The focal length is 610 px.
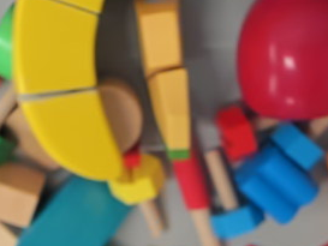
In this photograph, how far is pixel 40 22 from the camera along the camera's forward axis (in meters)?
0.312

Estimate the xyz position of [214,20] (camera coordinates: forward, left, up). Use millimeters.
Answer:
(385, -31, 63)

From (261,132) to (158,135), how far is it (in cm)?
6.8

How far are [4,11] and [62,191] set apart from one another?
0.376 feet

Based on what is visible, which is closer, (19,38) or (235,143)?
(19,38)

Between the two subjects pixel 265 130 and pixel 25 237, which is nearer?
pixel 25 237

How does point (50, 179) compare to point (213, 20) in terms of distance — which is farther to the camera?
point (50, 179)

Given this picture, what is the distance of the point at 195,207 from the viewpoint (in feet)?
1.319

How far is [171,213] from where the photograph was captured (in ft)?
1.372

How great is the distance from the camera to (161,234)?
16.61 inches

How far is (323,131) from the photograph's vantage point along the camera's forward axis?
1.331ft

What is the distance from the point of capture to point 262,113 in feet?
1.153

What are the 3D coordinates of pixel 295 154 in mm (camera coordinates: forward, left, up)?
(378, -82, -19)

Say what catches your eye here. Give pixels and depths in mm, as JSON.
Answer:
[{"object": "sliced yellow banana", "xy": [68, 41], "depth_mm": 319}, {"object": "red pepper", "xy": [310, 50], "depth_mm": 324}]

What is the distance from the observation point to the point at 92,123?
32.8 centimetres

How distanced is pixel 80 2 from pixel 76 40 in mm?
18

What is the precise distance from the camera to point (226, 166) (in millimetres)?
411

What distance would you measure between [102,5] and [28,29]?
8.1cm
